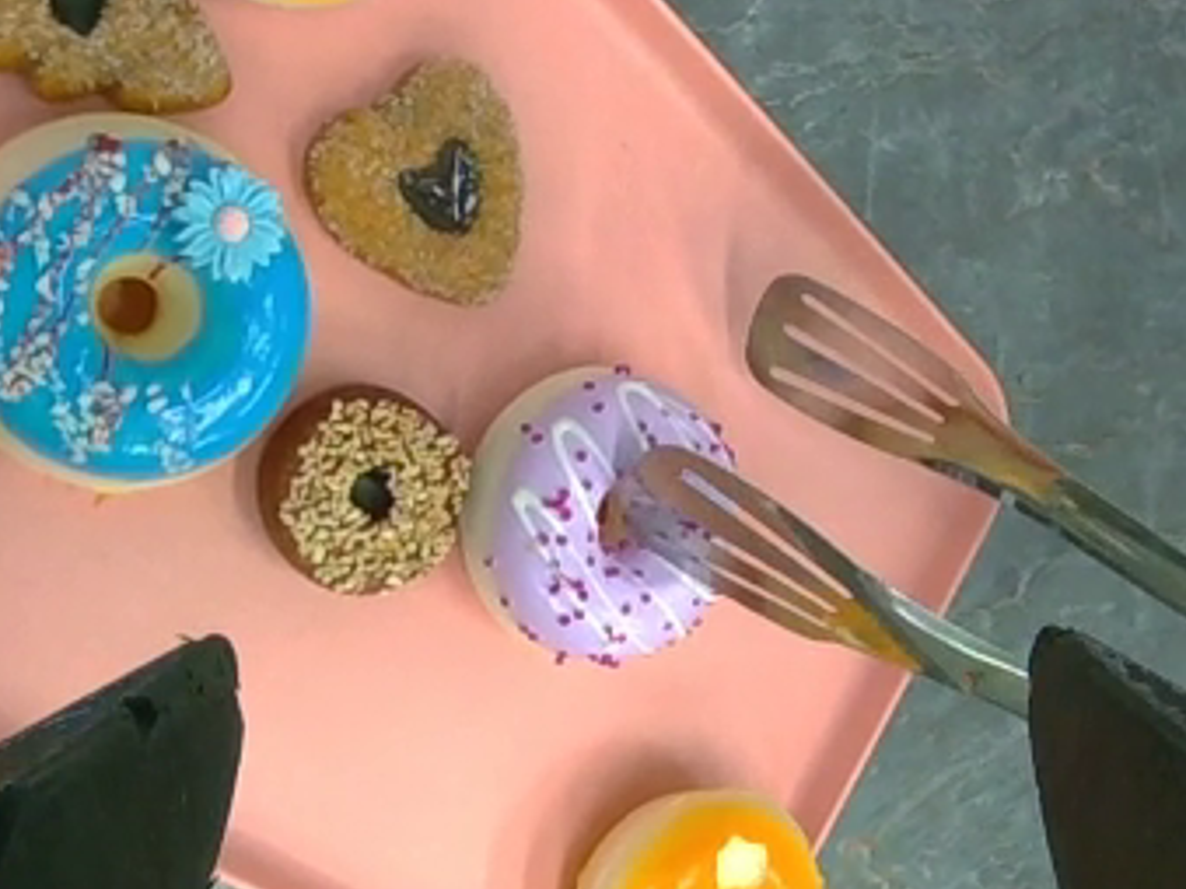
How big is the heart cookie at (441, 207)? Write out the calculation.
Actual size ~ 4.7 cm
Opposite edges: (376, 105), (495, 291)
Size in pixels = sqrt((495 - 376)**2 + (291 - 105)**2) = 221 px
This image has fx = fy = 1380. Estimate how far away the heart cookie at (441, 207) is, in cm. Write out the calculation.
Depth = focal length * actual size / size in pixels = 1380 * 4.7 / 221 = 29.3 cm
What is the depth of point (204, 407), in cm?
25.5
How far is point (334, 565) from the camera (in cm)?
28.7
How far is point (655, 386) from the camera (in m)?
0.319
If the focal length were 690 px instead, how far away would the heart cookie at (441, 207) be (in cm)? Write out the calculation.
Depth = focal length * actual size / size in pixels = 690 * 4.7 / 221 = 14.7 cm
